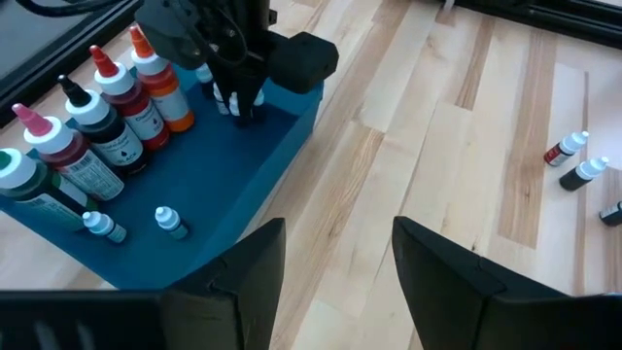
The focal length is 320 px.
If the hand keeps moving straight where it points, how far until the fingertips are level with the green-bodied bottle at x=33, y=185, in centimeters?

12.0 centimeters.

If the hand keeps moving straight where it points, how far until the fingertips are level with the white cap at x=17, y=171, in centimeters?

11.5 centimeters.

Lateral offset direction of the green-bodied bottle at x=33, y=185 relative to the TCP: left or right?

Left.

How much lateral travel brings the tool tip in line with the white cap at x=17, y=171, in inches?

Left by 8.8 inches.

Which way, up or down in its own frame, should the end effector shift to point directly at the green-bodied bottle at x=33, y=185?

Down.

